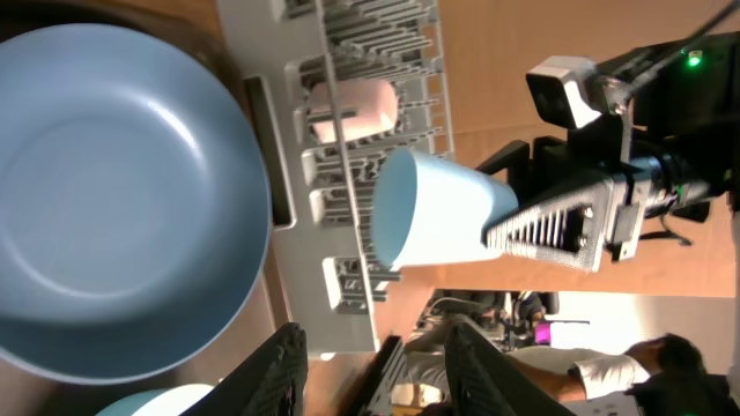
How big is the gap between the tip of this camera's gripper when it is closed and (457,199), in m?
0.146

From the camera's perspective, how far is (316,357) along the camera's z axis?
0.426 meters

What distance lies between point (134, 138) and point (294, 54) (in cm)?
14.8

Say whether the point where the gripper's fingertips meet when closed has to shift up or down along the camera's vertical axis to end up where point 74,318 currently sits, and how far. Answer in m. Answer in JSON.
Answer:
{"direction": "down", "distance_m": 0.031}

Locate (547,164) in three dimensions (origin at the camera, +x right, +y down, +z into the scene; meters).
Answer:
(0.133, -0.034, 0.285)

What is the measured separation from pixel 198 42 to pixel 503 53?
71.7 cm

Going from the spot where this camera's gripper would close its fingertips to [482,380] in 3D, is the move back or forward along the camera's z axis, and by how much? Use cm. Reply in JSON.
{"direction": "back", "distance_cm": 2.8}

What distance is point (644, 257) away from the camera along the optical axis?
832 mm

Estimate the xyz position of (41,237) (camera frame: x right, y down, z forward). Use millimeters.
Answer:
(-186, 16, 208)

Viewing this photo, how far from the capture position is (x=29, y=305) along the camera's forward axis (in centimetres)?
19.9

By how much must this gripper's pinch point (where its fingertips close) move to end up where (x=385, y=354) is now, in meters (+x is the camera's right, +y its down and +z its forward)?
(0.024, 0.222, 0.564)

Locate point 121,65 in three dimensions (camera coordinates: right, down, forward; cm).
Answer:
(-15.4, -8.8, 22.9)

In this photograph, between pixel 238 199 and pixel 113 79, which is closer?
pixel 113 79

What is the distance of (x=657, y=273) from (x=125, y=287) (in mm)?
997

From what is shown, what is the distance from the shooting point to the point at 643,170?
0.234 metres

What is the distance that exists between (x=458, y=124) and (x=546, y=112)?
658 mm

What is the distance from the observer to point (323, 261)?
380 millimetres

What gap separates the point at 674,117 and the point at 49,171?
15.95 inches

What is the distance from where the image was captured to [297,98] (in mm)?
348

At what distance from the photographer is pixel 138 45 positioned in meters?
0.222

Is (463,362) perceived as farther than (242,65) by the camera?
No

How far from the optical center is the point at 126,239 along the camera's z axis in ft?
0.826

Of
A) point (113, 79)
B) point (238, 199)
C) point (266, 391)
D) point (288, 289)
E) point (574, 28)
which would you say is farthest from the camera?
point (574, 28)

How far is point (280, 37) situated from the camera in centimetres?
33.1

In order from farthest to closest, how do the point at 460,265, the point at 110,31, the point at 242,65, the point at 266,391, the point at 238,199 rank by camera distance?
the point at 460,265 → the point at 242,65 → the point at 238,199 → the point at 110,31 → the point at 266,391

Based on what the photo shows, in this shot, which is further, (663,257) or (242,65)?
(663,257)

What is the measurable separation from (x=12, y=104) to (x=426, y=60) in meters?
0.677
